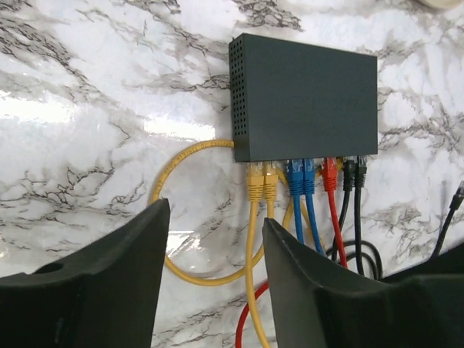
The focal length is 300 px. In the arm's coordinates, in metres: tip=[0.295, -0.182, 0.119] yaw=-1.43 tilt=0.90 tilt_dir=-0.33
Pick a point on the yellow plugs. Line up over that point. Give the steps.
Yellow plugs: pixel (261, 185)
Spot straight below the gripper: (158, 201)
Error right in the picture ≈ 0.081 m
Error up in the picture ≈ 0.010 m
Picture right, in the arm's axes = (cos(yaw), sin(yaw)) = (cos(-1.43), sin(-1.43)) = (0.140, -0.990)
Picture up, in the arm's axes = (-sin(yaw), cos(yaw)) = (0.990, 0.140)
Move = error right * picture right + error up * picture up = 0.081 * (0.140, -0.990) + 0.010 * (0.990, 0.140) = (0.021, -0.079) m
Goal = tip + move = (0.295, -0.182) + (0.021, -0.079) = (0.316, -0.261) m
Distance to move = sqrt(0.021^2 + (-0.079)^2) = 0.082 m
Lined up to begin with (within 0.02 m)? 0.082 >= 0.02, so no
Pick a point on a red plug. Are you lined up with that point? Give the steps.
Red plug: pixel (329, 173)
Spot straight below the gripper: (158, 201)
Error right in the picture ≈ 0.163 m
Error up in the picture ≈ 0.017 m
Picture right, in the arm's axes = (cos(yaw), sin(yaw)) = (cos(-1.43), sin(-1.43)) = (0.140, -0.990)
Picture up, in the arm's axes = (-sin(yaw), cos(yaw)) = (0.990, 0.140)
Move = error right * picture right + error up * picture up = 0.163 * (0.140, -0.990) + 0.017 * (0.990, 0.140) = (0.040, -0.159) m
Goal = tip + move = (0.295, -0.182) + (0.040, -0.159) = (0.335, -0.341) m
Distance to move = sqrt(0.040^2 + (-0.159)^2) = 0.164 m
Lined up (within 0.02 m)? 0.164 >= 0.02, so no
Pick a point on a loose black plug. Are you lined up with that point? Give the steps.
Loose black plug: pixel (460, 188)
Spot straight below the gripper: (158, 201)
Error right in the picture ≈ 0.428 m
Error up in the picture ≈ -0.014 m, after correcting for the viewing angle (in raw pixels, the point is above the landing spot)
Picture right, in the arm's axes = (cos(yaw), sin(yaw)) = (cos(-1.43), sin(-1.43)) = (0.140, -0.990)
Picture up, in the arm's axes = (-sin(yaw), cos(yaw)) = (0.990, 0.140)
Move = error right * picture right + error up * picture up = 0.428 * (0.140, -0.990) + (-0.014) * (0.990, 0.140) = (0.046, -0.426) m
Goal = tip + move = (0.295, -0.182) + (0.046, -0.426) = (0.341, -0.608) m
Distance to move = sqrt(0.046^2 + (-0.426)^2) = 0.428 m
Lined up (within 0.02 m)? 0.428 >= 0.02, so no
